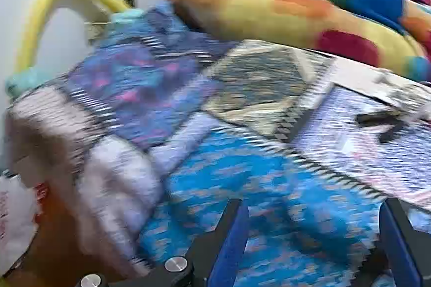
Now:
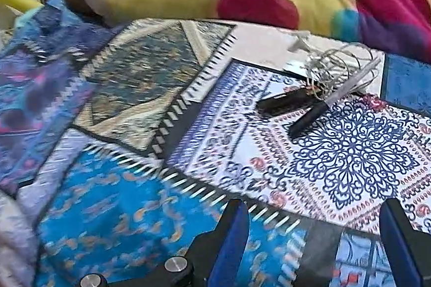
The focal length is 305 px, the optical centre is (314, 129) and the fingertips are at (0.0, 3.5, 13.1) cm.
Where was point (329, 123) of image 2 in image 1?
[404, 136]
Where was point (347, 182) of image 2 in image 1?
[416, 176]
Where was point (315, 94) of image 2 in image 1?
[395, 115]
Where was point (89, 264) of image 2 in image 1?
[216, 211]
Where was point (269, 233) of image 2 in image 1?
[363, 201]
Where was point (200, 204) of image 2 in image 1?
[313, 176]
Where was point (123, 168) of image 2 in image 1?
[252, 146]
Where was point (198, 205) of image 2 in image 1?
[312, 177]
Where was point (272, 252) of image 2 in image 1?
[364, 213]
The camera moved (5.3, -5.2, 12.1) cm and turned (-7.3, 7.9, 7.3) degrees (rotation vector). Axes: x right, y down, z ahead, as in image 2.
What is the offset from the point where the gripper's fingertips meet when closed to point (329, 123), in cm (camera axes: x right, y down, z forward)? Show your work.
Match in image 1: (404, 136)
Lens distortion: small
Without the rotation = (404, 136) rotated by (7.3, -7.9, -7.3) degrees = (358, 89)
Shift in y = 89 − 123 = -34 px
Pixels from centre = 89 − 129 = -40 px
Depth = (focal length × move down − pixels from centre × move ahead) ÷ shift = (305 × (-5.2) − (-40) × 12.1) ÷ (-34) = (-1586 − (-484)) ÷ (-34) = -1102 ÷ (-34) = 32.4 cm
Right of the camera = (x − centre x) × depth ÷ focal length = (329 − 314) × 32.4 ÷ 305 = 1.6 cm
Down from the camera = (y − centre y) × depth ÷ focal length = (123 − 129) × 32.4 ÷ 305 = -0.6 cm
Offset = (right, down, depth) − fingertips = (1.6, -0.6, 32.4) − (0.0, 3.5, 13.1) = (1.6, -4.1, 19.3) cm
Between the fingers? no
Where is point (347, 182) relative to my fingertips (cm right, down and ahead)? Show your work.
Match in image 1: (416, 176)
Lens distortion: small
Without the rotation = (416, 176) rotated by (7.3, -7.9, -7.3) degrees = (373, 126)
Shift in y = 126 − 182 = -56 px
Pixels from centre = 126 − 129 = -3 px
Depth = (focal length × move down − pixels from centre × move ahead) ÷ shift = (305 × (-5.2) − (-3) × 12.1) ÷ (-56) = (-1586 − (-36.3)) ÷ (-56) = -1549.7 ÷ (-56) = 27.7 cm
Right of the camera = (x − centre x) × depth ÷ focal length = (347 − 314) × 27.7 ÷ 305 = 3.0 cm
Down from the camera = (y − centre y) × depth ÷ focal length = (182 − 129) × 27.7 ÷ 305 = 4.8 cm
Offset = (right, down, depth) − fingertips = (3.0, 4.8, 27.7) − (0.0, 3.5, 13.1) = (3.0, 1.3, 14.6) cm
Between the fingers? no
